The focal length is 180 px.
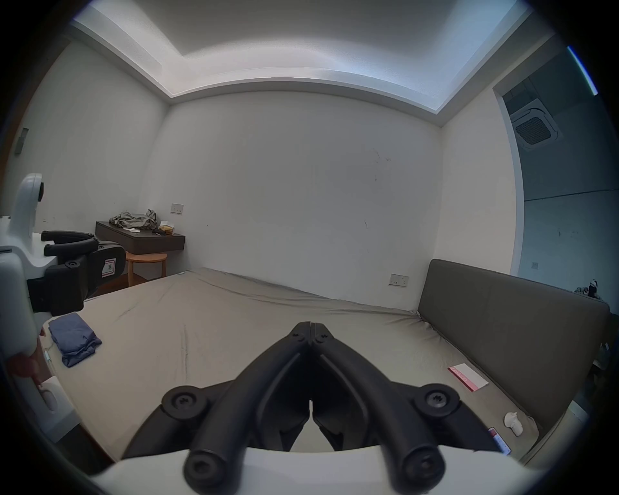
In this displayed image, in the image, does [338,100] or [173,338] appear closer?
[173,338]

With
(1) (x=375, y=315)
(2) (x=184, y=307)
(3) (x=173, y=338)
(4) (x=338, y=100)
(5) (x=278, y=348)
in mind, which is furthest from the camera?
(4) (x=338, y=100)

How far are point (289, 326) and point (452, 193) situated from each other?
160.2 centimetres

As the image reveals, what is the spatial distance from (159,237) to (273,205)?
1.020 m

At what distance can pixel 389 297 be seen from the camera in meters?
1.445

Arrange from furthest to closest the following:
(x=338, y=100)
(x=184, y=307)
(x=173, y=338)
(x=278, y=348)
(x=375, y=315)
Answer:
1. (x=338, y=100)
2. (x=375, y=315)
3. (x=184, y=307)
4. (x=173, y=338)
5. (x=278, y=348)

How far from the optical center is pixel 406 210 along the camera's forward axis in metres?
1.396

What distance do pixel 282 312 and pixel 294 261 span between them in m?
0.512

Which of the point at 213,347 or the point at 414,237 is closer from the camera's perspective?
the point at 213,347

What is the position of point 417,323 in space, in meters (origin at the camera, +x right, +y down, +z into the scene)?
(0.820, 0.571, 1.160)

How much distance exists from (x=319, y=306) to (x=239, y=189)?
1165 mm

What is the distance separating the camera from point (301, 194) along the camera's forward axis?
143.8cm

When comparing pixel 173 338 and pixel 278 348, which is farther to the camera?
pixel 173 338

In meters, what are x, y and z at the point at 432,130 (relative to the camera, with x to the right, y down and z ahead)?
(1.250, -1.189, 1.323)

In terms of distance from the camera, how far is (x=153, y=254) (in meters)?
1.122

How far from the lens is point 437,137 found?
1.325 metres

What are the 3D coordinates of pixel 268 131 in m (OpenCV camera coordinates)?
(-0.367, -1.050, 1.418)

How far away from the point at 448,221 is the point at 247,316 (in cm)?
163.9

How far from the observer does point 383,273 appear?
4.718ft

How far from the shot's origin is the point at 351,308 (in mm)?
1295

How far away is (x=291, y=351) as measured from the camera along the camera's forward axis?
7.9 cm

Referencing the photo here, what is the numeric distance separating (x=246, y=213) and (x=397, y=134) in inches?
60.86

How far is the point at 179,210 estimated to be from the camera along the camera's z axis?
1.524m
